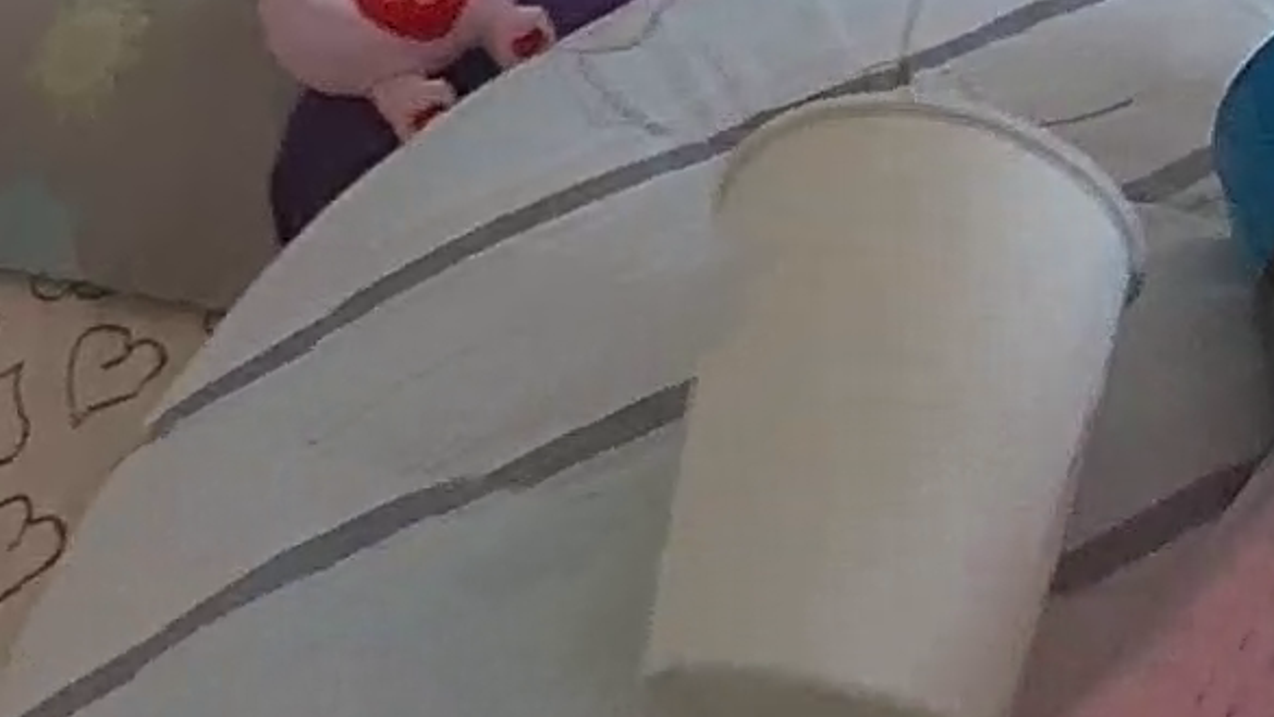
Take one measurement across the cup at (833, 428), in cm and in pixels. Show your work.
True span ~ 5.6 cm
Edge pixels: (691, 405), (1077, 469)
Apparent span = sqrt((1077 - 691)**2 + (469 - 405)**2) = 391 px
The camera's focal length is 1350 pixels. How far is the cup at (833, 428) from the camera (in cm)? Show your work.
Distance from the camera = focal length * true span / apparent span = 1350 * 5.6 / 391 = 19.3 cm
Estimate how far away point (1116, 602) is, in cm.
21.5
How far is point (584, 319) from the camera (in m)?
0.27
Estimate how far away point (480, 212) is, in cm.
29.6
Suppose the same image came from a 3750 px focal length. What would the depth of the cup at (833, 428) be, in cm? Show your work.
Distance from the camera = focal length * true span / apparent span = 3750 * 5.6 / 391 = 53.7 cm
